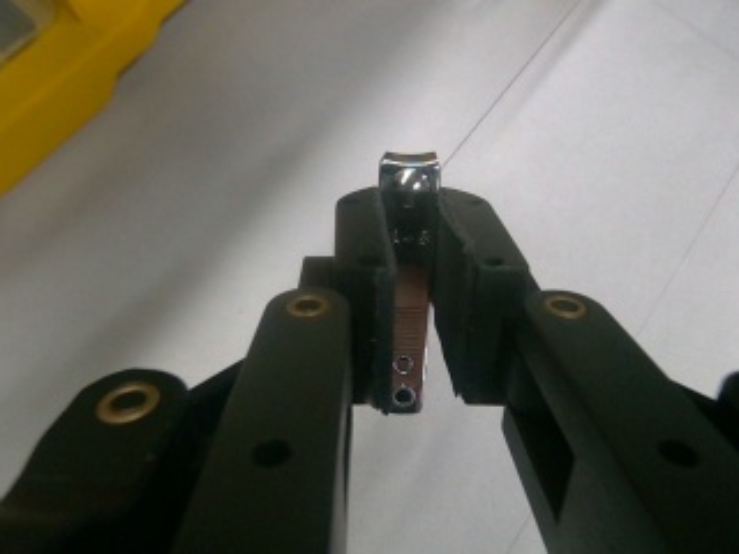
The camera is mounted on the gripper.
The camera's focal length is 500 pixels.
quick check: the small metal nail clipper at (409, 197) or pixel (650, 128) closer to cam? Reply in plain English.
It looks like the small metal nail clipper at (409, 197) is nearer.
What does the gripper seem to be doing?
Gripping or picking up a small object
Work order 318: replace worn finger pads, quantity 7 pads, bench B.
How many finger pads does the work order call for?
The work order calls for 7 pads.
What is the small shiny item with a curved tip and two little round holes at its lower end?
It is a nail clipper.
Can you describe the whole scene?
A black robotic gripper holds a small metal nail clipper between its two fingers. Below it is a pale surface with thin lines and soft shadows. Part of a bright yellow object shows in the top left corner.
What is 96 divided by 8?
It's 12
